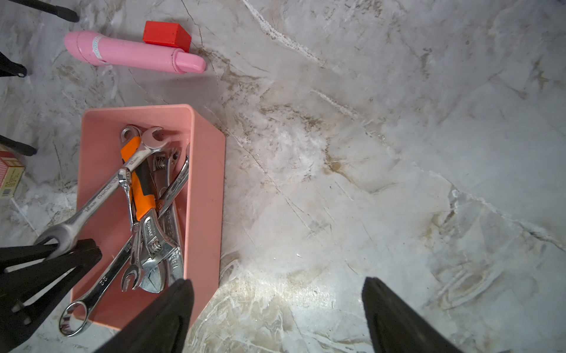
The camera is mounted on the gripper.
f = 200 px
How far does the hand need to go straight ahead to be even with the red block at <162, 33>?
27.1 centimeters
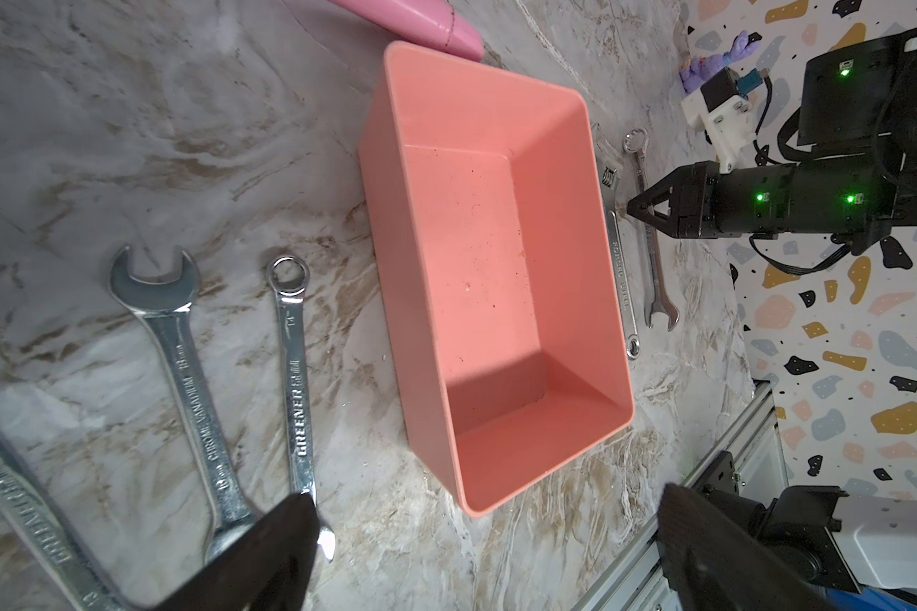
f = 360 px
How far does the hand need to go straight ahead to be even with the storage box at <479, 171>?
25.4 centimeters
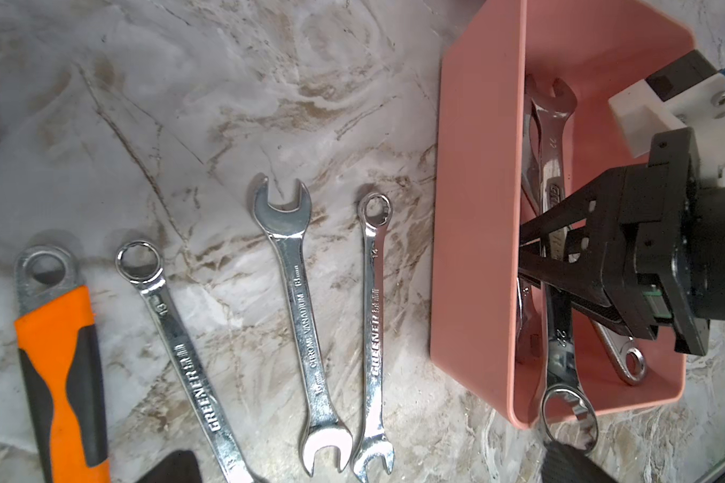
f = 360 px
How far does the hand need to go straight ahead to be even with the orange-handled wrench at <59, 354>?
6.5 centimeters
